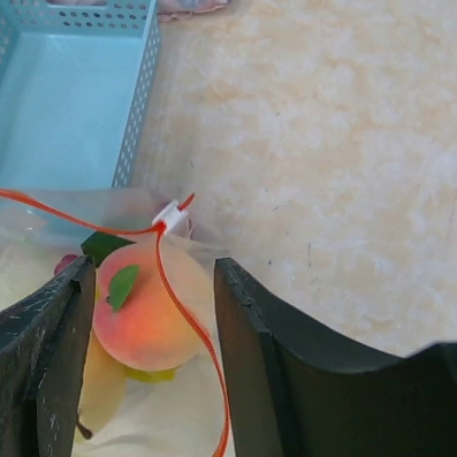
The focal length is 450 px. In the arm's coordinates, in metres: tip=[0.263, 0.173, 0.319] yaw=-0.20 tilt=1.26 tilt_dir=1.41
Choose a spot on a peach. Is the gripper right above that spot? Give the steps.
Peach: at (147, 335)
Going straight down, the gripper lands at: (200, 338)
Offset right in the picture ≈ -0.020 m
Offset up in the picture ≈ -0.014 m
Picture right, in the arm's axes = (cos(yaw), sin(yaw)) = (cos(-0.20), sin(-0.20)) = (0.980, -0.199)
Picture up, in the arm's axes = (-sin(yaw), cos(yaw)) = (0.199, 0.980)
Move = offset right × picture right + offset up × picture up = -0.020 × (0.980, -0.199) + (-0.014) × (0.199, 0.980) = (-0.022, -0.010) m
New position = tip + move = (0.263, 0.173) + (-0.022, -0.010) = (0.241, 0.163) m
Distance to move = √((-0.022)² + (-0.010)²) = 0.024 m
Lined up (within 0.02 m)? 0.024 ≥ 0.02, so no
